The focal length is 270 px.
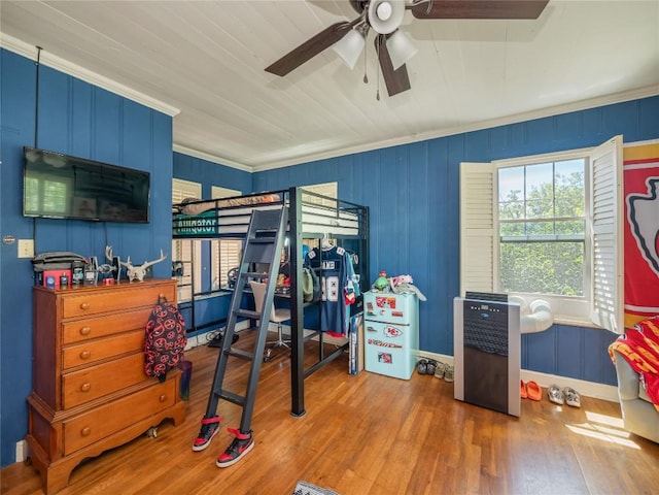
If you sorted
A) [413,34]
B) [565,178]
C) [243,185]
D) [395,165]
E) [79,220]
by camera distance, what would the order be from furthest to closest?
[243,185]
[395,165]
[565,178]
[79,220]
[413,34]

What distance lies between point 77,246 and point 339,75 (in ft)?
7.89

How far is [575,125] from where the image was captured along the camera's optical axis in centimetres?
261

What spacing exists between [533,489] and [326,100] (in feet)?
10.4

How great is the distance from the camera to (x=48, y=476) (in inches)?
60.6

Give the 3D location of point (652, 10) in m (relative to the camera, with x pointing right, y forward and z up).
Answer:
(1.84, 1.56, 1.34)

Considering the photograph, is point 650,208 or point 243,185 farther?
point 243,185

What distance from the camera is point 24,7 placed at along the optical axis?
1550mm

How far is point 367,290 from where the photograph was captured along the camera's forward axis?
369 cm

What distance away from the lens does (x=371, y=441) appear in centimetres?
198

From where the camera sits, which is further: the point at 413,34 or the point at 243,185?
the point at 243,185

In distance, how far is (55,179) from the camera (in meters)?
1.90

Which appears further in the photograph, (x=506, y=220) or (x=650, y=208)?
(x=506, y=220)

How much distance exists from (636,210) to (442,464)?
2.42 m

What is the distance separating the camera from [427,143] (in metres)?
3.31

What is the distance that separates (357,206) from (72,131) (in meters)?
2.74

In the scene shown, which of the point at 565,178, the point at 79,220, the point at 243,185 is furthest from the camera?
the point at 243,185

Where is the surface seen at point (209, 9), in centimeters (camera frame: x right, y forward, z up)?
(-67, 154, 133)

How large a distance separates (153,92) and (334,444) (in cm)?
318

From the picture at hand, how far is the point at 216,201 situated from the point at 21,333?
1.73m

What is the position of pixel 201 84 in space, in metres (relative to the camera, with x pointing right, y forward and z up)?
(-1.06, 2.27, 1.35)

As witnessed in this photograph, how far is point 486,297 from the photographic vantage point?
8.16 ft

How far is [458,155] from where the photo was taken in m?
3.15
